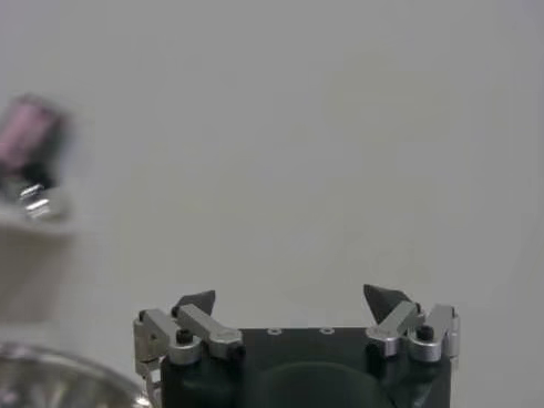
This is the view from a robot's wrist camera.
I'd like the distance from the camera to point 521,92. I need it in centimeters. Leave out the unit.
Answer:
56.4
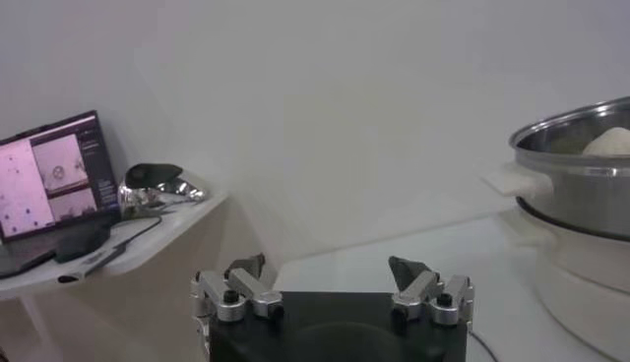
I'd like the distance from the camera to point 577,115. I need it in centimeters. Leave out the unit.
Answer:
43.6
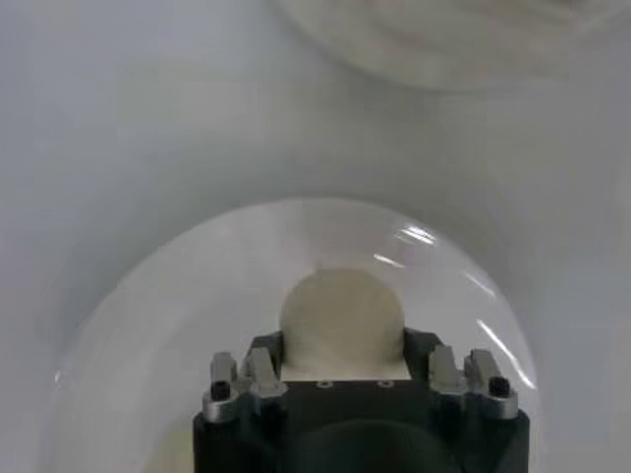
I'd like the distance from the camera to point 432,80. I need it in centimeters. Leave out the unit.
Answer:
30.9
